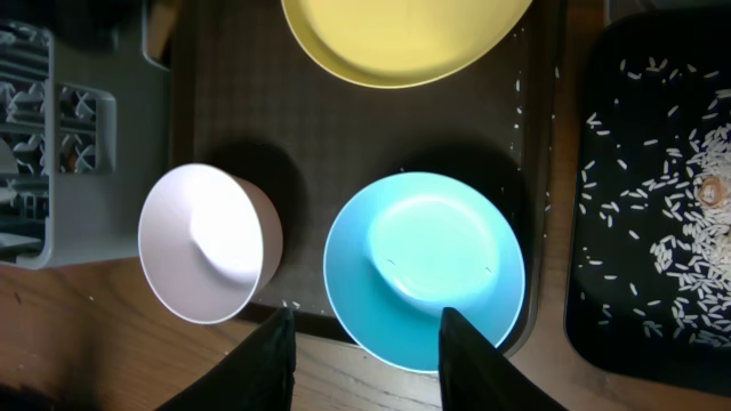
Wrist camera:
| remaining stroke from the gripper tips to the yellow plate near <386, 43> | 8.5 in |
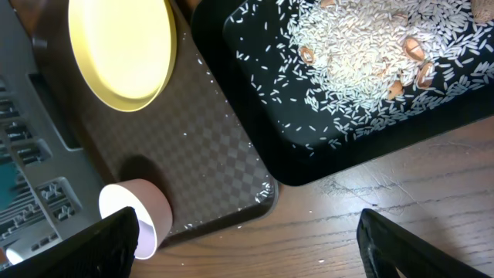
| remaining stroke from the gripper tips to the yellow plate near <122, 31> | 10.8 in |
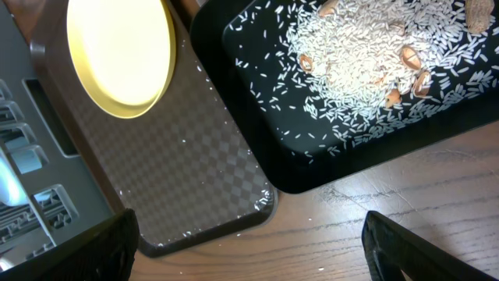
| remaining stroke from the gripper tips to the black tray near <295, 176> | 5.6 in |
